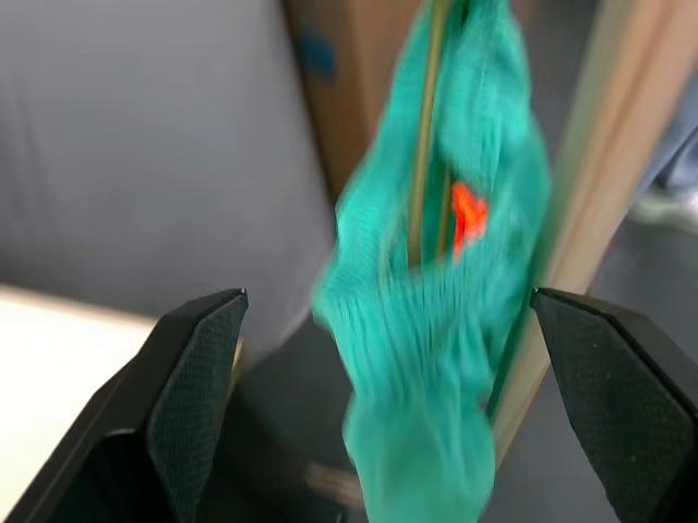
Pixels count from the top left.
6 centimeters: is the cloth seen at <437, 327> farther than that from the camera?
Yes.
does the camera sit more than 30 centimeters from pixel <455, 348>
No.
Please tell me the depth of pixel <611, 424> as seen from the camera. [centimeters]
7.7 centimeters.
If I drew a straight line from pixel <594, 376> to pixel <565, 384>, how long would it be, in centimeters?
1.3 centimeters.
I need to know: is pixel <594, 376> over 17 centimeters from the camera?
No.
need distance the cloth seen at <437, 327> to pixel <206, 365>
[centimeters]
6.3 centimeters.
